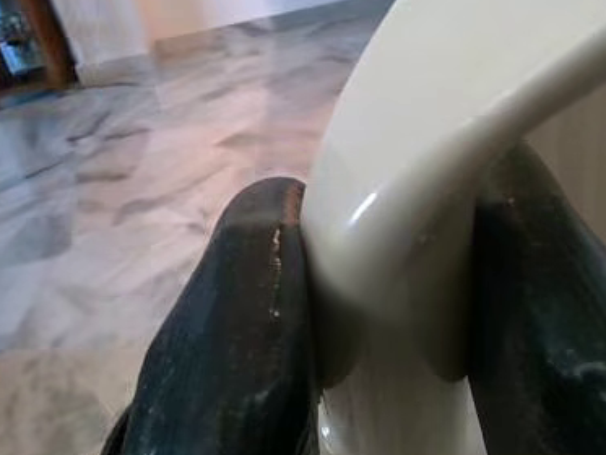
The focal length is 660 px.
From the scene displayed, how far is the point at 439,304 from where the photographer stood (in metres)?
0.07

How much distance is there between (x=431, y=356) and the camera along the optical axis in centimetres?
7.7

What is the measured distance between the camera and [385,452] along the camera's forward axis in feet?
0.31

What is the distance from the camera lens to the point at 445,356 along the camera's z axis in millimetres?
79

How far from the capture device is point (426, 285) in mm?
69
